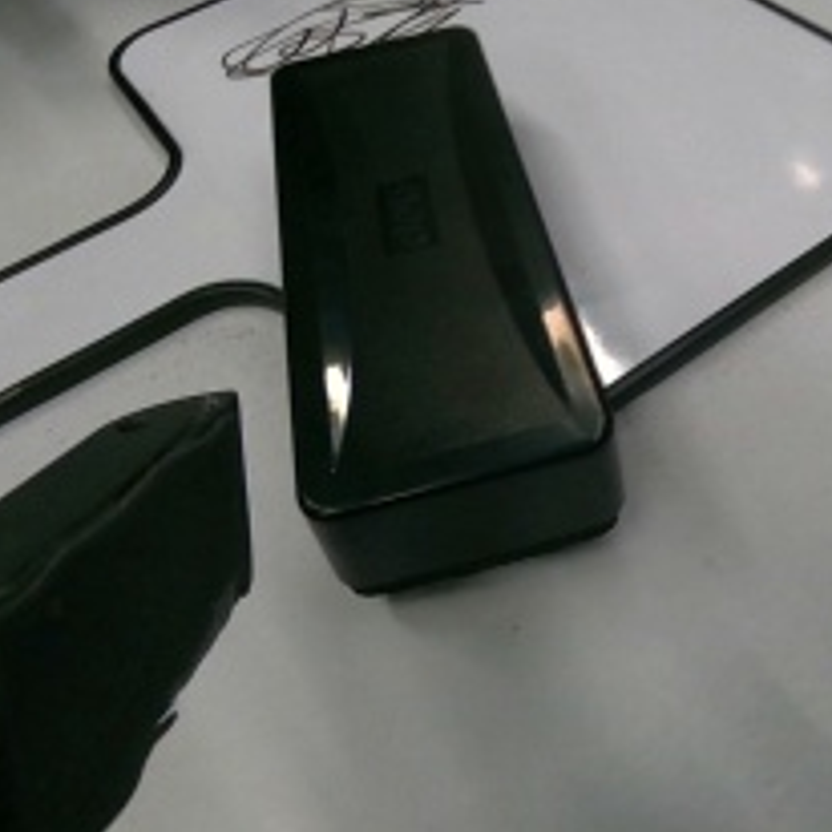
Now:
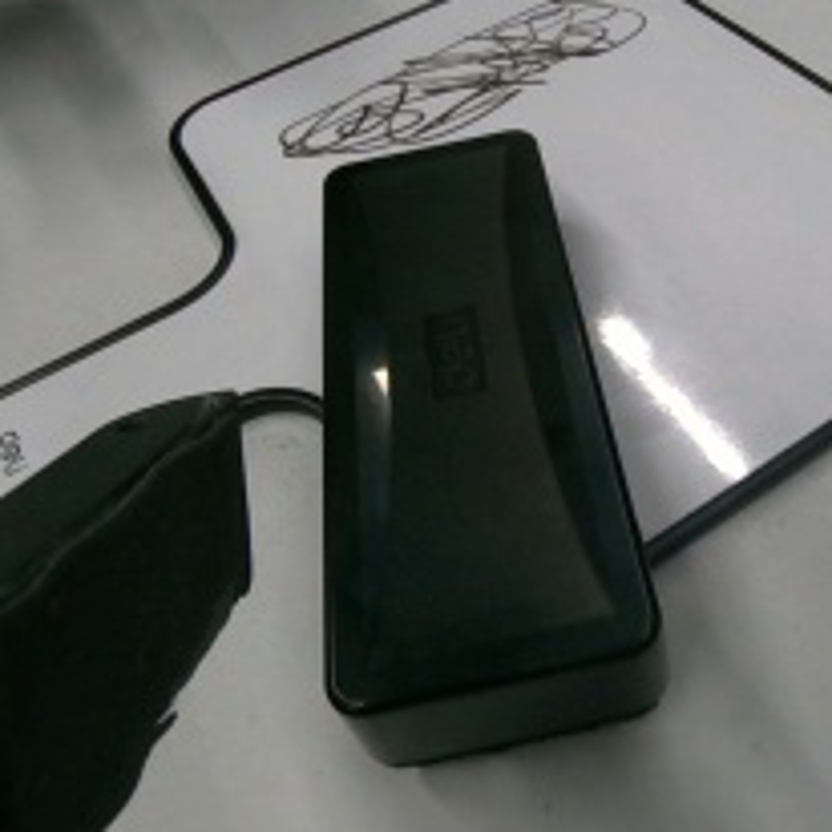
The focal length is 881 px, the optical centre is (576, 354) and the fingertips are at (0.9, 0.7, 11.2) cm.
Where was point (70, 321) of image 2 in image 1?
[18, 232]
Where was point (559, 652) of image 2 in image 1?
[519, 452]
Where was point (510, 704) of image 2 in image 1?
[475, 508]
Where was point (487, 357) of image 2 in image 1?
[439, 217]
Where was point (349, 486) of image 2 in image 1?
[310, 334]
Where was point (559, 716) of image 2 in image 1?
[523, 528]
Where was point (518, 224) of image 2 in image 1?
[464, 106]
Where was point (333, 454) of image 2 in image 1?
[294, 321]
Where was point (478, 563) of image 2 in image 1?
[439, 387]
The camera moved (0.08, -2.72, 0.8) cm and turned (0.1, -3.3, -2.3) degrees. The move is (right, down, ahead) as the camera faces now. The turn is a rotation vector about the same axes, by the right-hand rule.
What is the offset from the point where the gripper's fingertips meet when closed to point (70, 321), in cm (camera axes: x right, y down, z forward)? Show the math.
Match in image 1: (18, 232)
Lens distortion: small
With the camera's turn undone = (18, 232) rotated by (-0.1, 3.3, 2.3) degrees = (92, 217)
Shift in y = 217 - 321 = -104 px
Pixels from centre = 217 - 354 = -137 px
Depth = (focal length × move down - pixels from centre × move ahead) / shift = (881 × (-2.72) - (-137) × 0.8) / (-104) = (-2396.32 - (-109.6)) / (-104) = -2286.72 / (-104) = 22.0 cm
Right of the camera = (x - centre x) × depth / focal length = (70 - 576) × 22.0 / 881 = -12.6 cm
Down from the camera = (y - centre y) × depth / focal length = (321 - 354) × 22.0 / 881 = -0.8 cm
Offset = (right, down, depth) - fingertips = (-12.6, -0.8, 22.0) - (0.9, 0.7, 11.2) = (-13.5, -1.5, 10.8) cm
If I closed now, would that point be between the fingertips? no
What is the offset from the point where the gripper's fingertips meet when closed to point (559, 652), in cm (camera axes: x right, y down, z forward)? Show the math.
Match in image 1: (519, 452)
Lens distortion: small
With the camera's turn undone = (519, 452) rotated by (-0.1, 3.3, 2.3) degrees = (566, 452)
Shift in y = 452 - 652 = -200 px
Pixels from centre = 452 - 354 = 98 px
Depth = (focal length × move down - pixels from centre × move ahead) / shift = (881 × (-2.72) - 98 × 0.8) / (-200) = (-2396.32 - 78.4) / (-200) = -2474.72 / (-200) = 12.4 cm
Right of the camera = (x - centre x) × depth / focal length = (559 - 576) × 12.4 / 881 = -0.2 cm
Down from the camera = (y - centre y) × depth / focal length = (652 - 354) × 12.4 / 881 = 4.2 cm
Offset = (right, down, depth) - fingertips = (-0.2, 4.2, 12.4) - (0.9, 0.7, 11.2) = (-1.1, 3.5, 1.2) cm
If I closed now, would that point be between the fingertips? no
